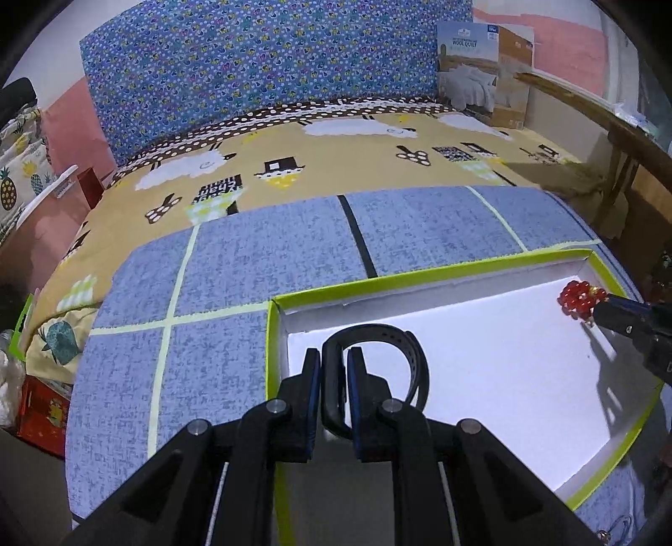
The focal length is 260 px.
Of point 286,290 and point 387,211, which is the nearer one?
point 286,290

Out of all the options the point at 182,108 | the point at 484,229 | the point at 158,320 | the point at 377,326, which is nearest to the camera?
the point at 377,326

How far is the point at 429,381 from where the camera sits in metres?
0.124

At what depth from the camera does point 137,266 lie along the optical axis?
0.213m

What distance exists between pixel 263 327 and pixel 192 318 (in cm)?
5.8

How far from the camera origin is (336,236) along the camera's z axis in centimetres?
21.3

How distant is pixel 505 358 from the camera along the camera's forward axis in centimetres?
12.9

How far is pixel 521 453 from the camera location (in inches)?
3.55

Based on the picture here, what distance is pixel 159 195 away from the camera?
48.6cm

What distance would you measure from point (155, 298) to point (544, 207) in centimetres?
44.5

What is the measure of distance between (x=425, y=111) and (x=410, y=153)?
2.165 feet

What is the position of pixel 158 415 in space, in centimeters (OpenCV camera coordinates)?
(-10.8, 7.9, 12.0)

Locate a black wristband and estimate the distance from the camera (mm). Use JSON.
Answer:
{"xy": [399, 340], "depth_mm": 141}

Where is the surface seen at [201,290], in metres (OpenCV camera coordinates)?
(-0.103, 0.001, 0.186)

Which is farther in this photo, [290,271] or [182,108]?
[182,108]

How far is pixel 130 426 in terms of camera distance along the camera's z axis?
0.112 meters

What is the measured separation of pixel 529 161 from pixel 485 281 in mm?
724

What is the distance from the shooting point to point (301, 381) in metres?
0.093

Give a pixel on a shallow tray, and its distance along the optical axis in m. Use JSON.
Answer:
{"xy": [420, 279], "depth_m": 0.143}

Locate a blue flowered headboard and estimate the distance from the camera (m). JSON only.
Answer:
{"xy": [261, 72], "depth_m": 0.788}
